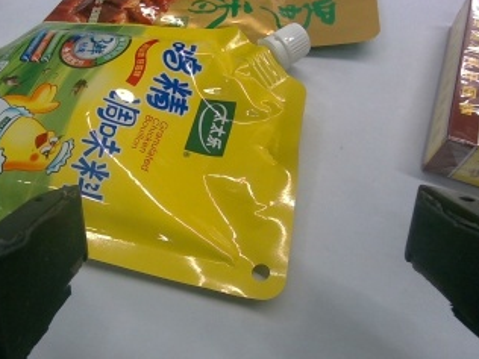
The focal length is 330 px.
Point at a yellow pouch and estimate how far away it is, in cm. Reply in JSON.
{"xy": [141, 112], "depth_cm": 16.2}
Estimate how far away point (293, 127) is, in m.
0.160
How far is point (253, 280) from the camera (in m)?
0.125
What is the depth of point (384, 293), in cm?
12.7
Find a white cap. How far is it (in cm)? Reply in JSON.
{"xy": [287, 43], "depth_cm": 17.8}
